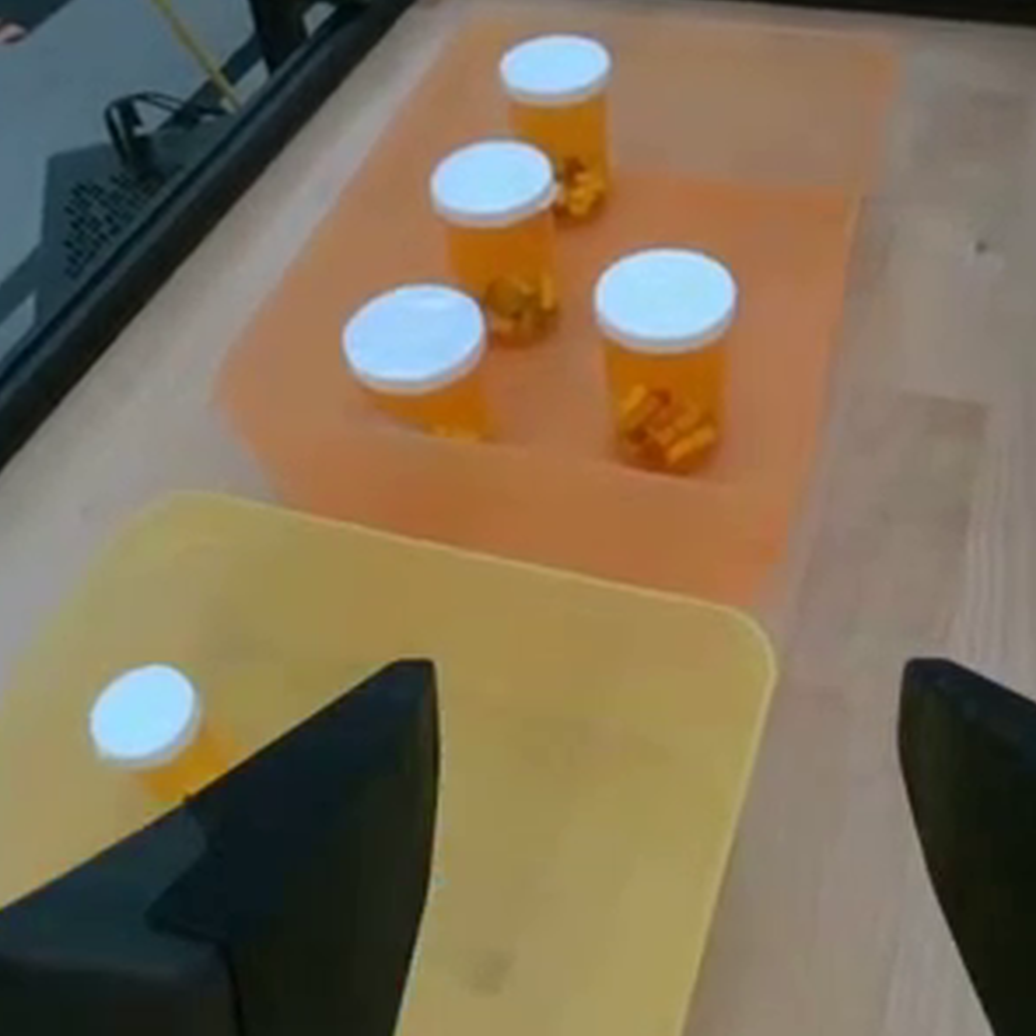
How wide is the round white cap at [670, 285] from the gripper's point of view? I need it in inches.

1.7 inches.

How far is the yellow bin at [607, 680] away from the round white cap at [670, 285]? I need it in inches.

5.1 inches.

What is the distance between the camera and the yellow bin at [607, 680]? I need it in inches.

12.9 inches.

